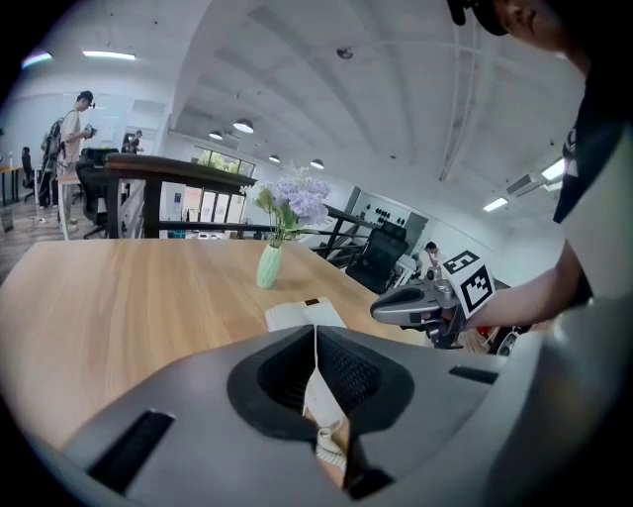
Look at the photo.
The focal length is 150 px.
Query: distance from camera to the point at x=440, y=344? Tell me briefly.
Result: 0.19 m, roughly.
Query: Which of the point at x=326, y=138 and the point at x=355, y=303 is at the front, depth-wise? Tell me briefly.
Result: That's the point at x=355, y=303.
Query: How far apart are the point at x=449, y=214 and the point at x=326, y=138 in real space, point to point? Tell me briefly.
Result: I get 4.90 m.
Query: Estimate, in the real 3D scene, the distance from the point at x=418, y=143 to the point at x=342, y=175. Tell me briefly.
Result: About 3.07 m apart.
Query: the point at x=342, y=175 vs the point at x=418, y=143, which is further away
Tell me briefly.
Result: I'd go with the point at x=342, y=175.
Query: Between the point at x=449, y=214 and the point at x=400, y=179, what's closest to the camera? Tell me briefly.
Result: Closer: the point at x=449, y=214
